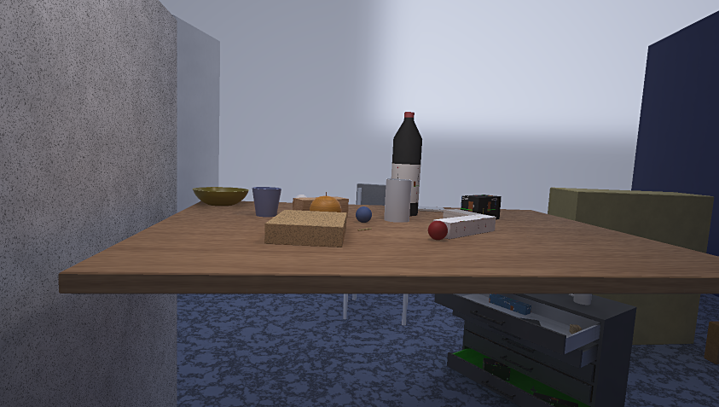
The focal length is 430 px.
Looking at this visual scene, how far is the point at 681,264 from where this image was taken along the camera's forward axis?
2.651 feet

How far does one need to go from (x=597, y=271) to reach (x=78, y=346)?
3.112 feet

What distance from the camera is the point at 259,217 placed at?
1140 mm

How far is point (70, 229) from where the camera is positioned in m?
0.772

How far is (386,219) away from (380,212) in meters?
0.185

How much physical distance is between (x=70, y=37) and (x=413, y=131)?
85.2cm

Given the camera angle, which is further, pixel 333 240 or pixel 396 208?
pixel 396 208

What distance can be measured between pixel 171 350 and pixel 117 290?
97.4cm

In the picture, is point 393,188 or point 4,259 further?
point 393,188

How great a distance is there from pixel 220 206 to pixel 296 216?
49.7 cm

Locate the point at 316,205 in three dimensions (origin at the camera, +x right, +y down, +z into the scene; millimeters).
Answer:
(-102, 4, 1029)

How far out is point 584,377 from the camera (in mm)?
1742

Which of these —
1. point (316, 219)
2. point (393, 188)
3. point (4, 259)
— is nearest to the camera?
point (4, 259)

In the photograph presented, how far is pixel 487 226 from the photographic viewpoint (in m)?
1.066

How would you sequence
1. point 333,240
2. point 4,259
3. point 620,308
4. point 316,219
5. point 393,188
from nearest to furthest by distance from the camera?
point 4,259
point 333,240
point 316,219
point 393,188
point 620,308

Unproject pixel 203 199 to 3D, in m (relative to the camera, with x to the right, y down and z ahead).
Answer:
(-0.469, -0.013, 1.294)

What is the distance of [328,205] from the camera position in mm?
1026

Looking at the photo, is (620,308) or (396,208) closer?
(396,208)

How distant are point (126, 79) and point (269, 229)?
53.5 centimetres

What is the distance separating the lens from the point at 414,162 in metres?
1.284

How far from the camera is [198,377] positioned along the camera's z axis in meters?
1.981

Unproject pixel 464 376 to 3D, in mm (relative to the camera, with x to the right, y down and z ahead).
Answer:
(513, 847, 2105)

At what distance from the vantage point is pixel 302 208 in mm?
1104
